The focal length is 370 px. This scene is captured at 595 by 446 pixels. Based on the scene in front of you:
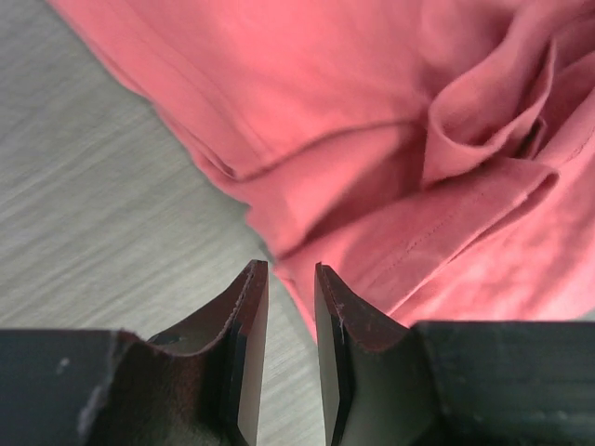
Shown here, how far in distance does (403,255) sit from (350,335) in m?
0.097

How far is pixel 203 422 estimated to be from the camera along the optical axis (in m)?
0.058

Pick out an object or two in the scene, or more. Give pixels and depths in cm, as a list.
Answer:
- shirt (390,139): 17.6 cm

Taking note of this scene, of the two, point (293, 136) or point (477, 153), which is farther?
point (293, 136)

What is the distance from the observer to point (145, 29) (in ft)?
0.468

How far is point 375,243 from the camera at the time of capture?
17.2 centimetres

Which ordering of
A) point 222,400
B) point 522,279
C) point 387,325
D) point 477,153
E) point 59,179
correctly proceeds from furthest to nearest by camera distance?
point 522,279 → point 59,179 → point 477,153 → point 387,325 → point 222,400

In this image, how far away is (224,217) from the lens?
0.193 metres

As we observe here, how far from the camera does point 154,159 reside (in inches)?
6.90

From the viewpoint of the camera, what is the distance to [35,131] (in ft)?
0.528

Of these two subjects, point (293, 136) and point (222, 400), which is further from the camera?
point (293, 136)

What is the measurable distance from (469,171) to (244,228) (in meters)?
0.114

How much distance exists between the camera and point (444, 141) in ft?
0.479

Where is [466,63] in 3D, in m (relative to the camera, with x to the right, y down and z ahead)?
(0.075, -0.072, 0.162)

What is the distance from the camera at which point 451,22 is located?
0.159 meters

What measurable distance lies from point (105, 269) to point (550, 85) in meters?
0.236

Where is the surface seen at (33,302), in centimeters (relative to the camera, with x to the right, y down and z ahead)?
(-13.8, 4.1, 18.9)

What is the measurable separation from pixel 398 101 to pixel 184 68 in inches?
3.79
